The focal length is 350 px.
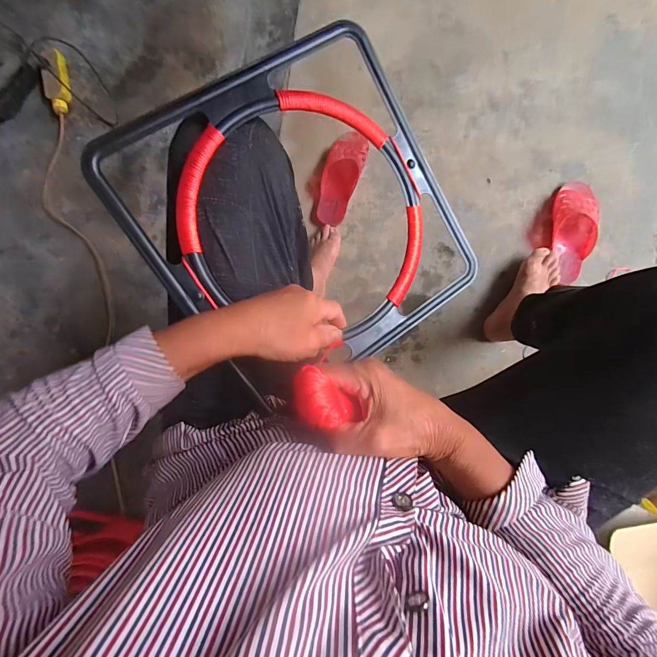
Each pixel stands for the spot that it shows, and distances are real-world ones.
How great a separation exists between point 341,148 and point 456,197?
0.988ft

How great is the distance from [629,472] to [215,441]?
0.379 meters

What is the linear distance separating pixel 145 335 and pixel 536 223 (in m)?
0.836

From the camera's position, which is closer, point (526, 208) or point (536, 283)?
point (536, 283)

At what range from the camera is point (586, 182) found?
2.615 ft

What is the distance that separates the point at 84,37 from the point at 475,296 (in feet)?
4.336

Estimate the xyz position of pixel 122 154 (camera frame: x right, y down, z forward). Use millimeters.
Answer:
(-556, -471, 933)

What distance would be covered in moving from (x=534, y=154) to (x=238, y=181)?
75.9cm

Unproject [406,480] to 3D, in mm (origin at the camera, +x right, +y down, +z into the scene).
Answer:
(61, 119, 270)

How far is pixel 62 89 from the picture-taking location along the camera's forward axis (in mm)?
940

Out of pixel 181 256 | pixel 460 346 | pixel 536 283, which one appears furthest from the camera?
pixel 460 346

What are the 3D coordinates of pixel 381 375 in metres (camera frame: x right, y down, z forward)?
(0.044, 0.039, 0.286)

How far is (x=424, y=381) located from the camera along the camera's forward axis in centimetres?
74.4

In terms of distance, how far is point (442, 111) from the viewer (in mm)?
835

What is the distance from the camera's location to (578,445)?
1.085 feet

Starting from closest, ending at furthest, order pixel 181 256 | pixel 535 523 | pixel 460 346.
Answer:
pixel 535 523, pixel 181 256, pixel 460 346

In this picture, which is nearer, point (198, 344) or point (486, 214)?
point (198, 344)

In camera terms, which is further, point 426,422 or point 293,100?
point 293,100

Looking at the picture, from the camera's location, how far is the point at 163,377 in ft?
0.880

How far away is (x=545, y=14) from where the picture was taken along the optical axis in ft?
2.732

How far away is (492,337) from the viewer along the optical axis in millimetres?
719

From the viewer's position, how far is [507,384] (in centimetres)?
40.4

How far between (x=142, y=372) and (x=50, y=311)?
2.925 feet
